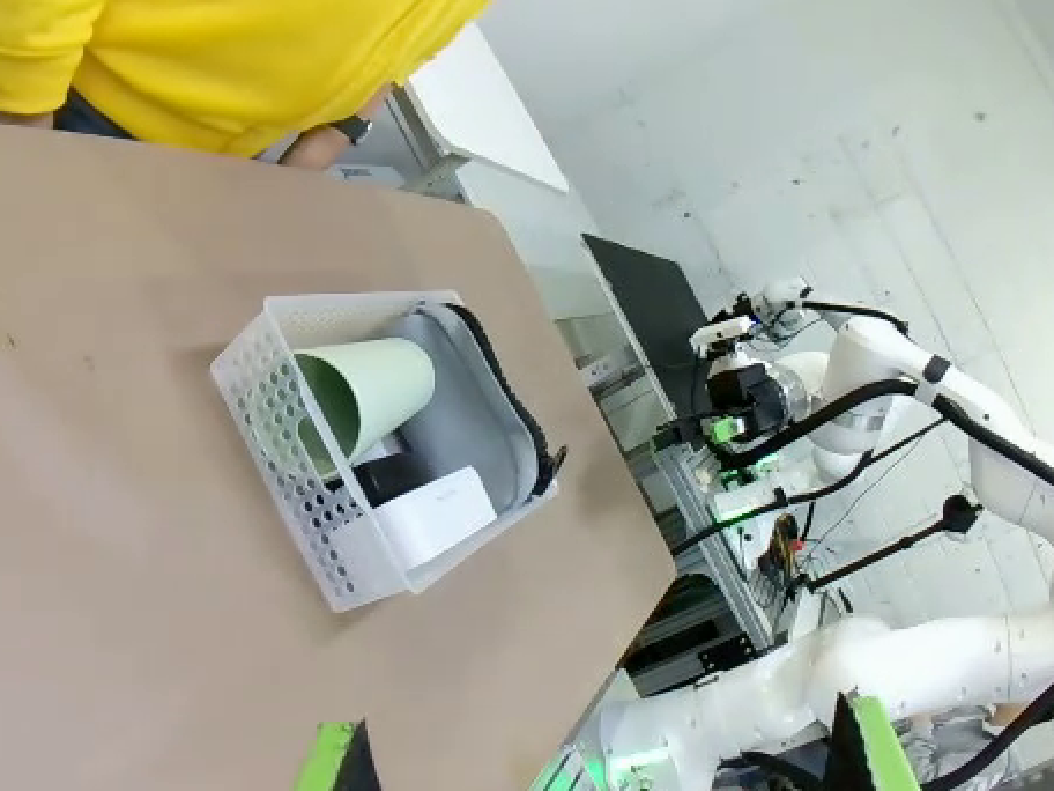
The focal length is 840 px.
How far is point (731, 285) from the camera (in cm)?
292.1
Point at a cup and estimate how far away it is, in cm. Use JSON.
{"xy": [370, 382], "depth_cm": 58.7}
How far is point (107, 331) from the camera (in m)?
0.477
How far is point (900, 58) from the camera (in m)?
2.472
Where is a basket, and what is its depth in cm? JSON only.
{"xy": [331, 521], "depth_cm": 53.0}
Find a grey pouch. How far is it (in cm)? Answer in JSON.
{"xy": [474, 422], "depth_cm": 69.9}
